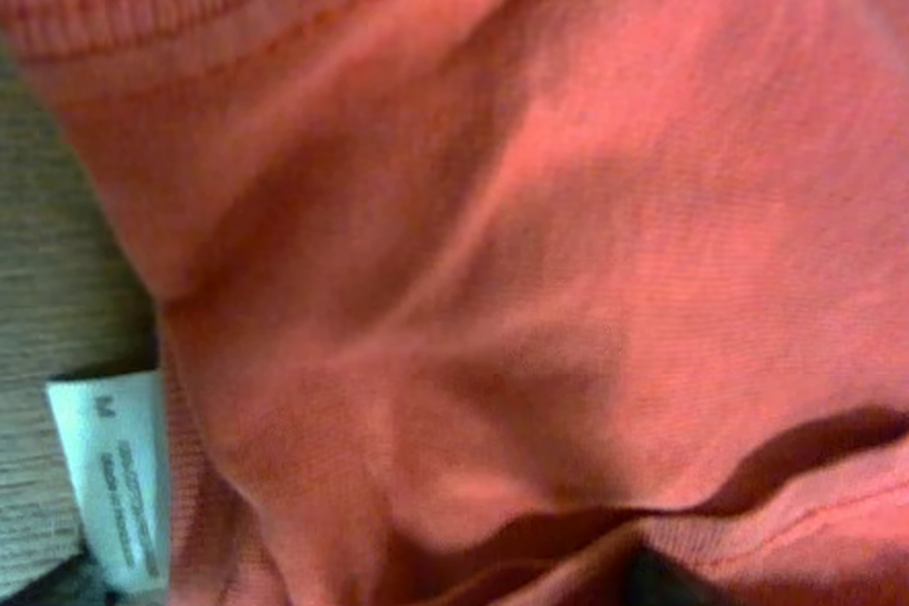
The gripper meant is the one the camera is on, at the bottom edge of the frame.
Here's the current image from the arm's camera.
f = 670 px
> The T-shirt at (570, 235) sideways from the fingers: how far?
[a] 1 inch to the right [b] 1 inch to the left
a
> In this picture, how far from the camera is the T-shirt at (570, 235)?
3 inches
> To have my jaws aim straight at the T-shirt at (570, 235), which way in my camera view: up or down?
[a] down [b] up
b
